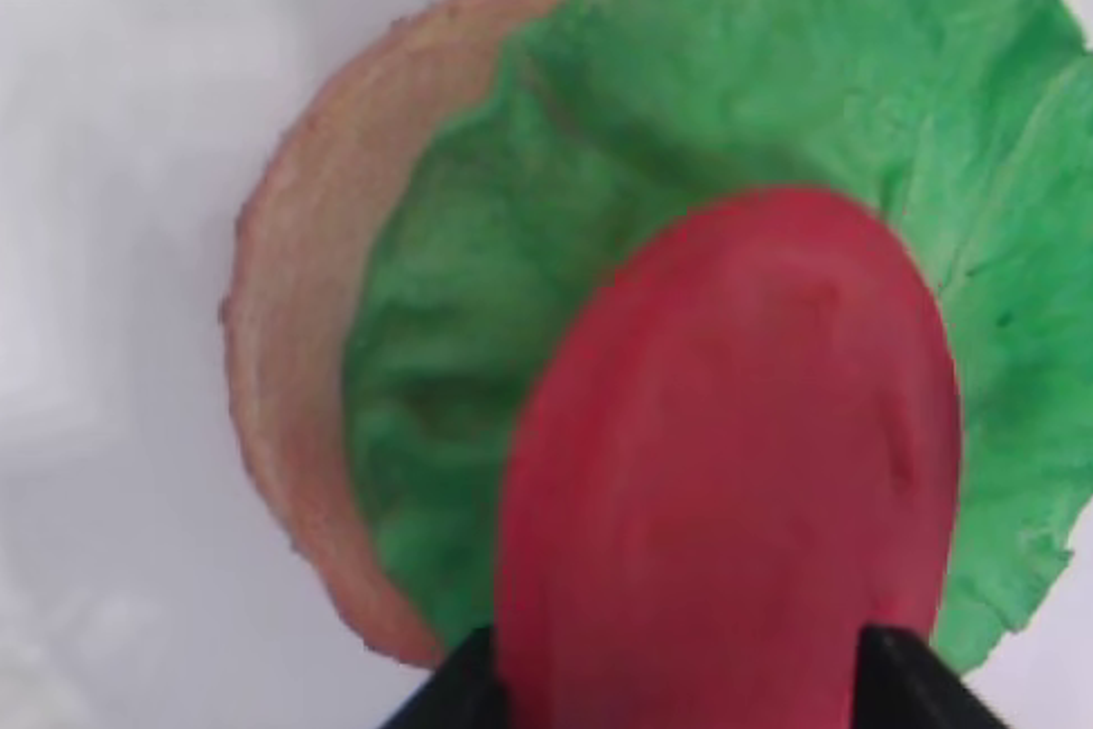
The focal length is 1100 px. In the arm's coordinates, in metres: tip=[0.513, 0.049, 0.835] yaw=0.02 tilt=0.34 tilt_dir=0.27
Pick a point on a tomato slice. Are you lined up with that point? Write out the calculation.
Tomato slice: at (732, 532)
Where the gripper would land: (698, 669)
Offset right in the image ≈ 0.001 m
Offset up in the image ≈ 0.018 m
Image right, in the arm's axes = (cos(yaw), sin(yaw)) = (cos(0.02), sin(0.02)) = (1.000, 0.020)
Image up, in the arm's axes = (-sin(yaw), cos(yaw)) = (-0.020, 1.000)
Move = offset right · image right + offset up · image up = 0.001 · (1.000, 0.020) + 0.018 · (-0.020, 1.000) = (0.001, 0.018) m
New position = tip + move = (0.513, 0.049) + (0.001, 0.018) = (0.514, 0.067) m
Length of the move = √(0.001² + 0.018²) = 0.018 m
Lined up (within 0.02 m)? 0.018 < 0.02, so yes
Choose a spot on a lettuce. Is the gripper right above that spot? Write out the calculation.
Lettuce: at (990, 223)
Where the gripper would land: (698, 669)
Offset right in the image ≈ 0.047 m
Offset up in the image ≈ 0.044 m
Image right, in the arm's axes = (cos(yaw), sin(yaw)) = (cos(0.02), sin(0.02)) = (1.000, 0.020)
Image up, in the arm's axes = (-sin(yaw), cos(yaw)) = (-0.020, 1.000)
Move = offset right · image right + offset up · image up = 0.047 · (1.000, 0.020) + 0.044 · (-0.020, 1.000) = (0.046, 0.045) m
New position = tip + move = (0.513, 0.049) + (0.046, 0.045) = (0.559, 0.094) m
Length of the move = √(0.046² + 0.045²) = 0.064 m
Lined up (within 0.02 m)? 0.064 ≥ 0.02, so no
